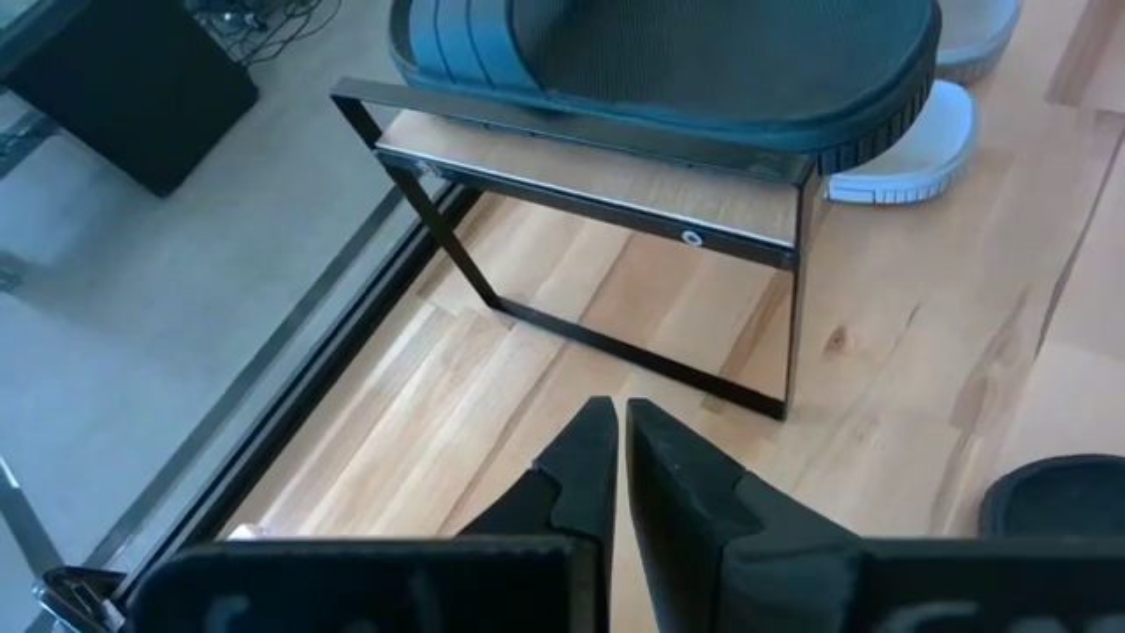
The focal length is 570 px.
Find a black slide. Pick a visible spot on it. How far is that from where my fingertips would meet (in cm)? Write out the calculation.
Where the fingertips would meet: pixel (620, 421), depth ≈ 11.0 cm
Black slide: pixel (783, 76), depth ≈ 17.5 cm
Forward = object depth − fingertip depth = 17.5 − 11.0 = 6.5 cm
Right of the fingertips ≈ 5.6 cm
Down from the fingertips ≈ -9.5 cm
Distance = √(forward² + right² + down²) = √(6.5² + 5.6² + (-9.5)²) = 12.8 cm
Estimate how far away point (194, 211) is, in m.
2.127
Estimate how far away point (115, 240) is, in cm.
219.3
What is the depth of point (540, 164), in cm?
22.2
